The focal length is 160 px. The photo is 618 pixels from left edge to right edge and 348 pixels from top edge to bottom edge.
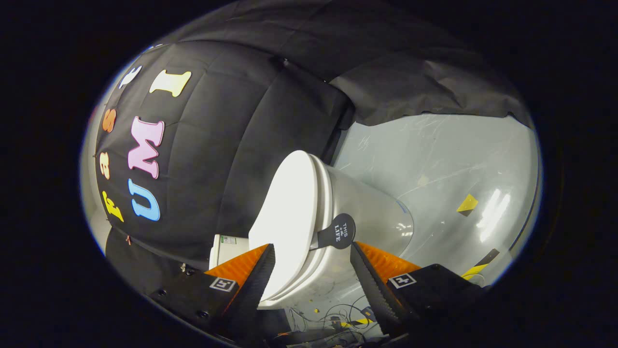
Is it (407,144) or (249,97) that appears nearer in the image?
(407,144)

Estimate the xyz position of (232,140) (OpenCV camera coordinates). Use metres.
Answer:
(-0.430, -0.217, 0.727)

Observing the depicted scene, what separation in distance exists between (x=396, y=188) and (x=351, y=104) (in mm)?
801

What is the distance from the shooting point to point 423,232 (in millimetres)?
378

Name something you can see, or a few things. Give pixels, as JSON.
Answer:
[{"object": "glossy white plastic toilet lid", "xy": [289, 213]}, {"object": "white ceramic toilet bowl", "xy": [372, 213]}]

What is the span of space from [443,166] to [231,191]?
103.7 centimetres

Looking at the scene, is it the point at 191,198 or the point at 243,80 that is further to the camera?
the point at 191,198

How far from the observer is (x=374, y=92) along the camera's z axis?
2.147 ft

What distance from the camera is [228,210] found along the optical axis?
2.842 ft

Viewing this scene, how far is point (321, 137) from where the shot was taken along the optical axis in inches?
39.00

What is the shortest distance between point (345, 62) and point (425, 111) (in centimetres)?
44.2

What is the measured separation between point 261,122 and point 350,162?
0.554 m

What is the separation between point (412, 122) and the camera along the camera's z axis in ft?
1.793

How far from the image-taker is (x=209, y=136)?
0.652m

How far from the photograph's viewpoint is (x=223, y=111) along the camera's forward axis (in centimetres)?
63.7

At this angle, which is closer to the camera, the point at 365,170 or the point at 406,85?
the point at 406,85

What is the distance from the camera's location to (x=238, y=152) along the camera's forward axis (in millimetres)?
770

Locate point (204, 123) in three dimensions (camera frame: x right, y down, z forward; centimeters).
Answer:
(-56.2, -31.4, 60.8)
